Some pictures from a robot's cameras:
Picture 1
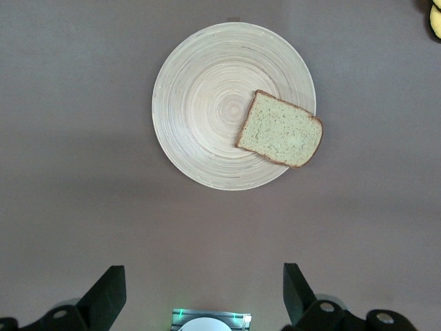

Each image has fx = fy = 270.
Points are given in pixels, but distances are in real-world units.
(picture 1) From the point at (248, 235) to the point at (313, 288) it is 213 mm.
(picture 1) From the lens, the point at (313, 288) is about 631 mm away.
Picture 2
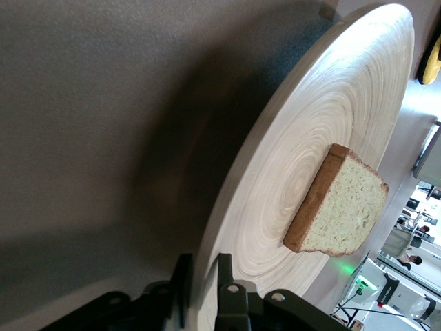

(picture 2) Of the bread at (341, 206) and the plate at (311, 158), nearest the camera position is the plate.
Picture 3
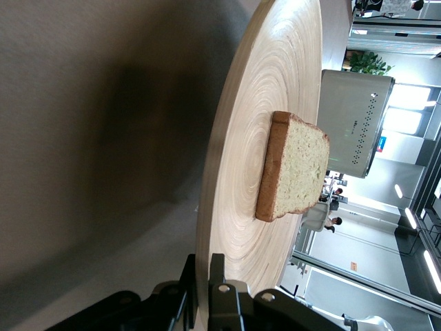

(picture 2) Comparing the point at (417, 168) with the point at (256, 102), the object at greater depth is the point at (417, 168).
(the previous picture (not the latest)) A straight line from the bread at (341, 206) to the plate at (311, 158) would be 81 mm long.
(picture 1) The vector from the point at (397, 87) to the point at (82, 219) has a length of 702 mm.
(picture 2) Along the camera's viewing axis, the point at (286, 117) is 165 mm out.
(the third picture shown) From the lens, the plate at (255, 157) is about 222 mm away.
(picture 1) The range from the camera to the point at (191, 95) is 507 mm.
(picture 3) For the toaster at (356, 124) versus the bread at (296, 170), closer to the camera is the bread.
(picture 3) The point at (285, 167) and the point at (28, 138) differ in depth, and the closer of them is the point at (28, 138).
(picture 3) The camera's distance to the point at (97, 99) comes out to 132 mm.
